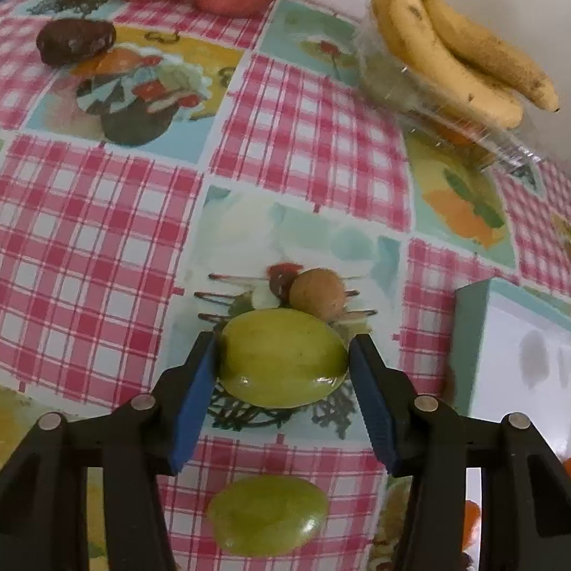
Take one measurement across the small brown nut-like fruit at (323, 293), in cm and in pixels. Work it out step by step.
Physical size ~ 2.5 cm
Edges: (293, 281), (344, 302)
Size in pixels = sqrt((344 - 293)**2 + (302 - 281)**2) = 55 px
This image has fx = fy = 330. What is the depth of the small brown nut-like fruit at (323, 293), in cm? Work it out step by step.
Depth = focal length * physical size / size in pixels = 330 * 2.5 / 55 = 15.0 cm
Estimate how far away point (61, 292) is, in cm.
12.6
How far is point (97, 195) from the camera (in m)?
0.144
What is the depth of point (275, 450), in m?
0.133
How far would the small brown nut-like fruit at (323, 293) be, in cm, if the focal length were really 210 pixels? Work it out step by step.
Depth = focal length * physical size / size in pixels = 210 * 2.5 / 55 = 9.5 cm
